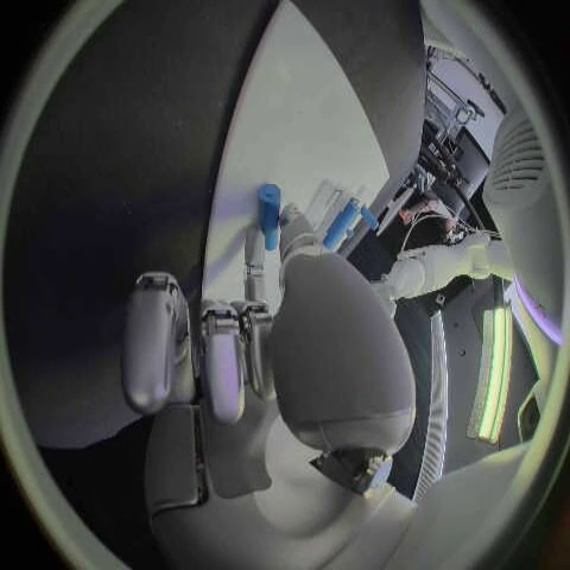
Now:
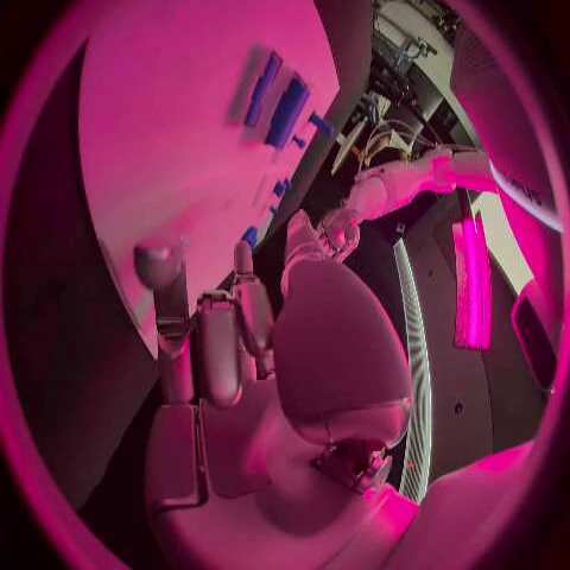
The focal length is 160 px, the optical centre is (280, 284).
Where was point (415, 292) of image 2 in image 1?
[445, 370]
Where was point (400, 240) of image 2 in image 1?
[439, 312]
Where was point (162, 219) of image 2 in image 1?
[242, 288]
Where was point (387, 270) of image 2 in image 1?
[421, 342]
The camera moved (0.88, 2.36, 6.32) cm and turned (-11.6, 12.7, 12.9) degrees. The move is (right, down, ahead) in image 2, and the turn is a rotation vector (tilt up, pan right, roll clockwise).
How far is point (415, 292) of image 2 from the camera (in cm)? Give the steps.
Same point in image 1: (445, 370)
Lens distortion: too large to triangulate
Depth by eye ≈ 179.3 cm
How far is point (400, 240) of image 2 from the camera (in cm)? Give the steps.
Same point in image 1: (439, 312)
Lens distortion: too large to triangulate
Depth by eye ≈ 245.8 cm
